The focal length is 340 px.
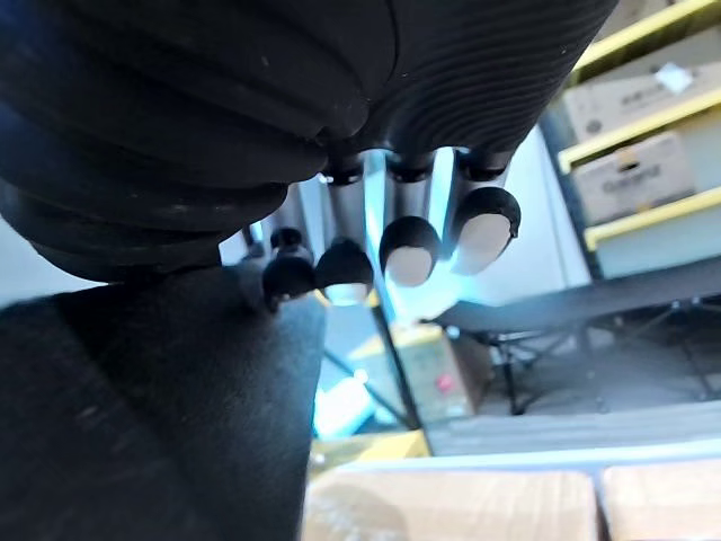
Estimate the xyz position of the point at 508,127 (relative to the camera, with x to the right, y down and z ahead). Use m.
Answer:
(0.036, -0.036, 0.077)

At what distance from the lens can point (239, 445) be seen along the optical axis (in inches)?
3.32

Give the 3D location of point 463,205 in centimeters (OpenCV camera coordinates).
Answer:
(3.4, -2.4, 10.3)

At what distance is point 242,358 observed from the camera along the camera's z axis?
0.325 feet

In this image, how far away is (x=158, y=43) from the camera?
0.133ft

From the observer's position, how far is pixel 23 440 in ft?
0.173

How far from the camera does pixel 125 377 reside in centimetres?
7.2

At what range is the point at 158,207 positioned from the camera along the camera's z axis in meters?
0.059

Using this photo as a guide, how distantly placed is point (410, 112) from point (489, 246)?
0.050 meters

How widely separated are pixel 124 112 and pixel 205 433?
67mm

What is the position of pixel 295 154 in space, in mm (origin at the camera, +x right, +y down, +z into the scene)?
(-11, -25, 65)

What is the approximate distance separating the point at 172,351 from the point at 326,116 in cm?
6.5

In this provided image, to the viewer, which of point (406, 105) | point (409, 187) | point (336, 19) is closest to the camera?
point (336, 19)

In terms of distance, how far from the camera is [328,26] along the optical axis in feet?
0.155

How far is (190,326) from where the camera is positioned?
9.1 centimetres

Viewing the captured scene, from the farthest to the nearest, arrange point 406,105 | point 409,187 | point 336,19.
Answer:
point 409,187 > point 406,105 > point 336,19

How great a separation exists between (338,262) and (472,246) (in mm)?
43

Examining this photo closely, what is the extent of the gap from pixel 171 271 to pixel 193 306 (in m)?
0.011

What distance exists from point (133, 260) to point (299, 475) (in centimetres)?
7.1

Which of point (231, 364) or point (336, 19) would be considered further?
point (231, 364)

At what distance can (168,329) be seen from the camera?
0.280 ft

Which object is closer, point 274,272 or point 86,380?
point 86,380

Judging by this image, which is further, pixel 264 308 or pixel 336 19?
pixel 264 308
